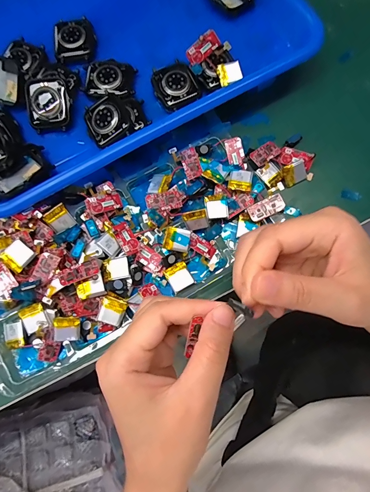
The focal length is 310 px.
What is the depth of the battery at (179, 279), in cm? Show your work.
Edge pixels: (172, 265), (186, 288)
Physical size ≈ 2.1 cm
Apparent size = √((186 - 172)² + (288 - 265)²) = 27 px
Distance = focal length × physical size / apparent size = 310 × 2.1 / 27 = 24.1 cm
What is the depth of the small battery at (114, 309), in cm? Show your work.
Edge pixels: (115, 297), (105, 324)
Physical size ≈ 2.2 cm
Apparent size = √((115 - 105)² + (324 - 297)²) = 29 px
Distance = focal length × physical size / apparent size = 310 × 2.2 / 29 = 23.5 cm
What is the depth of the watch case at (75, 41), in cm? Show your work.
Edge pixels: (75, 19), (75, 63)
Physical size ≈ 4.0 cm
Apparent size = 63 - 19 = 44 px
Distance = focal length × physical size / apparent size = 310 × 4.0 / 44 = 28.2 cm
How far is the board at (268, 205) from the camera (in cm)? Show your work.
Edge pixels: (249, 216), (283, 199)
Physical size ≈ 3.1 cm
Apparent size = √((283 - 249)² + (216 - 199)²) = 38 px
Distance = focal length × physical size / apparent size = 310 × 3.1 / 38 = 25.3 cm
